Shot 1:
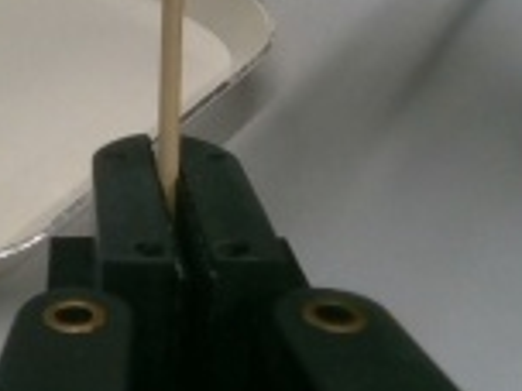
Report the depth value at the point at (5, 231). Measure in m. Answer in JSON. {"value_m": 0.167}
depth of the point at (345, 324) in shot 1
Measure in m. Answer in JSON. {"value_m": 0.074}
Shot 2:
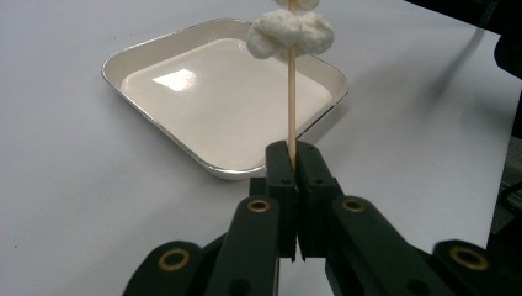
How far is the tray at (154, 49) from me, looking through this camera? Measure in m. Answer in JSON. {"value_m": 0.220}
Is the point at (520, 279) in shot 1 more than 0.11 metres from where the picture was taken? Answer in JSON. {"value": true}
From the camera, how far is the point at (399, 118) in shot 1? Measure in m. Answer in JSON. {"value_m": 0.247}
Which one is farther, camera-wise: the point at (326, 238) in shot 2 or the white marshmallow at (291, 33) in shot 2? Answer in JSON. {"value": "white marshmallow at (291, 33) in shot 2"}
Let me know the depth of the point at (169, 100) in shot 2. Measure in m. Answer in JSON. {"value_m": 0.199}
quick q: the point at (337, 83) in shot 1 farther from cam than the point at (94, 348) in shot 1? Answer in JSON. {"value": true}
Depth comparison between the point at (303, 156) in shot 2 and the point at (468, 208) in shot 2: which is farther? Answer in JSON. {"value": "point at (468, 208) in shot 2"}
